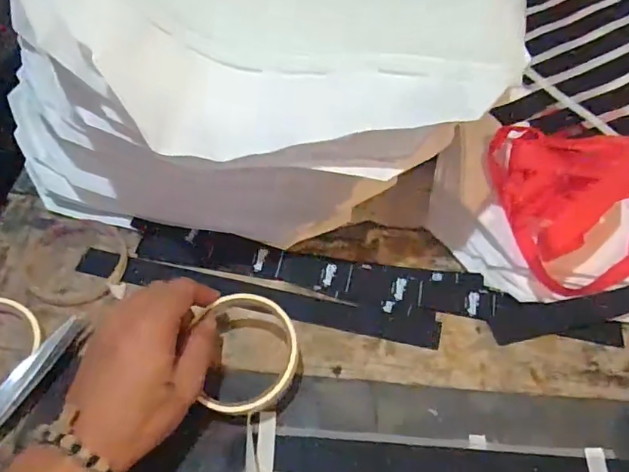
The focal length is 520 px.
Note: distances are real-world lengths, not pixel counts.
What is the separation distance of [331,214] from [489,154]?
0.530 feet

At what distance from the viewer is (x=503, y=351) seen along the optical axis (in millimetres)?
421

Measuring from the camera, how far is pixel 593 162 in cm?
44.7

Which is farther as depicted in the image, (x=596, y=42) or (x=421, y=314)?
(x=596, y=42)

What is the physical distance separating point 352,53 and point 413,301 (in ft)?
0.687

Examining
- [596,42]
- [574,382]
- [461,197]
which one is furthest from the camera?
[596,42]

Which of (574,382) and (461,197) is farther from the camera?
(461,197)

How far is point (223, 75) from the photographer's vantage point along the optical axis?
1.276ft

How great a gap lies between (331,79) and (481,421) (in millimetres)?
281

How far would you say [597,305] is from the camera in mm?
430

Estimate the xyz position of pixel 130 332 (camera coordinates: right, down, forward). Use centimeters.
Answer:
(-11.5, 6.0, 33.0)

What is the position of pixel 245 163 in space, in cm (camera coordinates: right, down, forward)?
(-4.9, -5.2, 37.2)

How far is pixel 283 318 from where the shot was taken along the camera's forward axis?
393 millimetres

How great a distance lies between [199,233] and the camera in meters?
0.475

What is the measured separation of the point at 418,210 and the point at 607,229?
0.167 metres

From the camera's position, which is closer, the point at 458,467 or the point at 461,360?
the point at 458,467

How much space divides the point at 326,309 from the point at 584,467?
0.218m

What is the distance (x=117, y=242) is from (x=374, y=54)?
27.2cm

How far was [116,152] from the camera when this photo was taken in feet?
1.477

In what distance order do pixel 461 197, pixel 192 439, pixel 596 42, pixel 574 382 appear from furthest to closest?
pixel 596 42 → pixel 461 197 → pixel 574 382 → pixel 192 439

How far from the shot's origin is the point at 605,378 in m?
0.409

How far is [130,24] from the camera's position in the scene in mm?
370

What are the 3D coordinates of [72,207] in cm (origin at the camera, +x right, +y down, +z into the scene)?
(-22.3, -2.6, 48.3)
